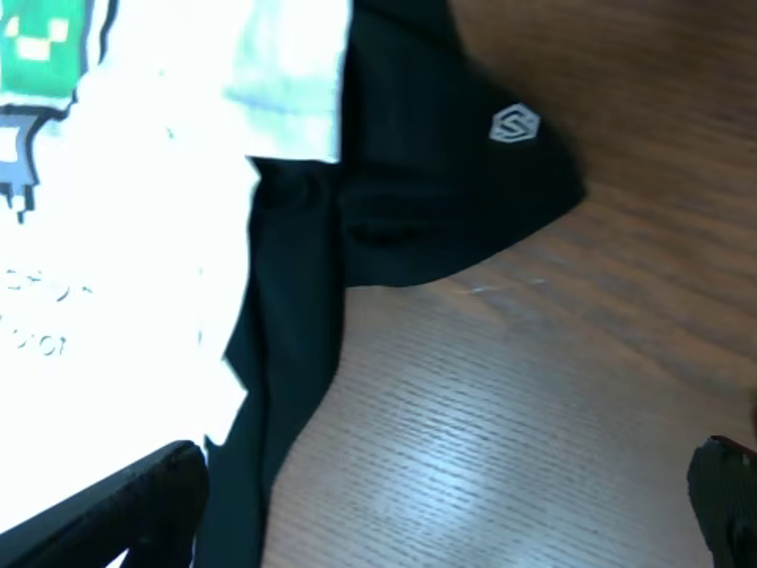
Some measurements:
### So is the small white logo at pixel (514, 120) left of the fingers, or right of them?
right

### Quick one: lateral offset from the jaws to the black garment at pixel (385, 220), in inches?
1.0 left

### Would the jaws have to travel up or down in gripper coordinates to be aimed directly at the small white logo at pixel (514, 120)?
up

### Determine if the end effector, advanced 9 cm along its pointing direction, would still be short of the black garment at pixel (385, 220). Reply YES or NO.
YES.

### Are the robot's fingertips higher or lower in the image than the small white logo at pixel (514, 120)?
Lower.

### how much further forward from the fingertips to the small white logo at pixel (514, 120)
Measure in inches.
5.7

